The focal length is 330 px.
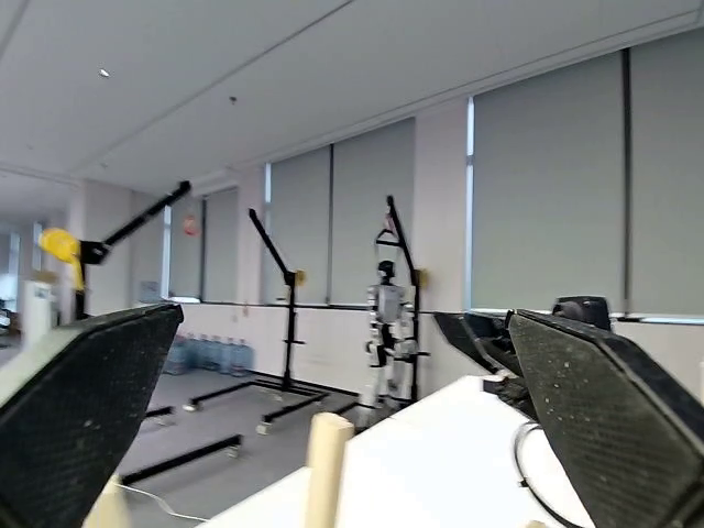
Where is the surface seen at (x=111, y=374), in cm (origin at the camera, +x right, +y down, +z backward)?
(-4.9, 1.7, -6.8)

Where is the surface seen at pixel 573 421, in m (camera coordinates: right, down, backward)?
(0.046, 0.028, -0.070)

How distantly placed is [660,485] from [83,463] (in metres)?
0.093

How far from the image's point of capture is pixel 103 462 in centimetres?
6.6

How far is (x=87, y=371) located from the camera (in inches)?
2.42

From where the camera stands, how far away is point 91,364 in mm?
63

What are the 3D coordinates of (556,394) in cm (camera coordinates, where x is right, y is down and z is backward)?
(4.6, 2.4, -7.5)

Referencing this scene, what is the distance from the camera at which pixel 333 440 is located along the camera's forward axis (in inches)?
11.86

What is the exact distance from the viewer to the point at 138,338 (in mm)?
77

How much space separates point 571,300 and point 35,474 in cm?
30.5

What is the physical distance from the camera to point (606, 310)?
0.247 meters

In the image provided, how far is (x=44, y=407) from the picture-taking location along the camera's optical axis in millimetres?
51

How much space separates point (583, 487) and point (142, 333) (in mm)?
100

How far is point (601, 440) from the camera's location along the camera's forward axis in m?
0.062

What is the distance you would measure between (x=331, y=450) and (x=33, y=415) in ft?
0.926

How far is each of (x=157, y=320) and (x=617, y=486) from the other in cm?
10.2

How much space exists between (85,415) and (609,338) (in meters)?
0.100

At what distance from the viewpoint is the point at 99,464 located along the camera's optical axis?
0.064 metres
